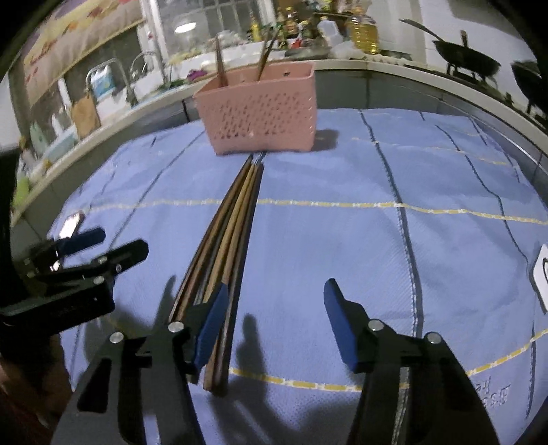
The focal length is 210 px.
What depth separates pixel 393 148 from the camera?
0.833 ft

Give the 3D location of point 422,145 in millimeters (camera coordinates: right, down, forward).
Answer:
(229, -139, 250)

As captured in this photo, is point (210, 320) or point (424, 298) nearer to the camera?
point (210, 320)

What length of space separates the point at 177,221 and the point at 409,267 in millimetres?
232

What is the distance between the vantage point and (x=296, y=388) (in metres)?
0.107

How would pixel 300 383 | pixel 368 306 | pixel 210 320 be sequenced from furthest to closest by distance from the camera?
pixel 368 306 > pixel 300 383 > pixel 210 320

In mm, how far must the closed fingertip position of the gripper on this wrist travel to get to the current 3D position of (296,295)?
24

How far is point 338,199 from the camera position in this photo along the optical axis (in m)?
0.201

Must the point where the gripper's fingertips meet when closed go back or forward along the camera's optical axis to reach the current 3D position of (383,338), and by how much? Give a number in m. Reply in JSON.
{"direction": "back", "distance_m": 0.063}

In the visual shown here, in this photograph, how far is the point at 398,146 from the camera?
0.838 ft

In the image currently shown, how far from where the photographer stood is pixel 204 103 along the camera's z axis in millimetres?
234

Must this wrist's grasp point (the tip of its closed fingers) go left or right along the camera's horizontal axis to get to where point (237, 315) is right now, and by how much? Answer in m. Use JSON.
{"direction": "left", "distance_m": 0.029}

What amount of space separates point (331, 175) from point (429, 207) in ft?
0.377

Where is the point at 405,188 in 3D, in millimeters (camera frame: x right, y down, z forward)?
(140, -49, 194)

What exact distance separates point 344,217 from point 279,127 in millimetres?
151

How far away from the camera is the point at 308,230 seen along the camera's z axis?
0.600 ft

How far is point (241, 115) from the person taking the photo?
9.61 inches

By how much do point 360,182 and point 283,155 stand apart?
11.2cm

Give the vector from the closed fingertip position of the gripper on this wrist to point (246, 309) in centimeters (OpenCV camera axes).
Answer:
(-2.2, 1.9, 1.7)

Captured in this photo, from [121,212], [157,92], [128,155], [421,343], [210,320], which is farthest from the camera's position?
[157,92]

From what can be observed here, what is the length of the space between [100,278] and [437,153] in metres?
0.399

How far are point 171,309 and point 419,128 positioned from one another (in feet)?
1.551

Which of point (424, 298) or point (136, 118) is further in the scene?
point (136, 118)

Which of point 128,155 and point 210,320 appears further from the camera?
point 128,155

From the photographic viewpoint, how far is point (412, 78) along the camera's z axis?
1.467 feet

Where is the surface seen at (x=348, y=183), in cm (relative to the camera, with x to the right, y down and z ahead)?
(7.8, -5.5, 21.3)

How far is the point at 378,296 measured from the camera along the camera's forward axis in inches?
5.25
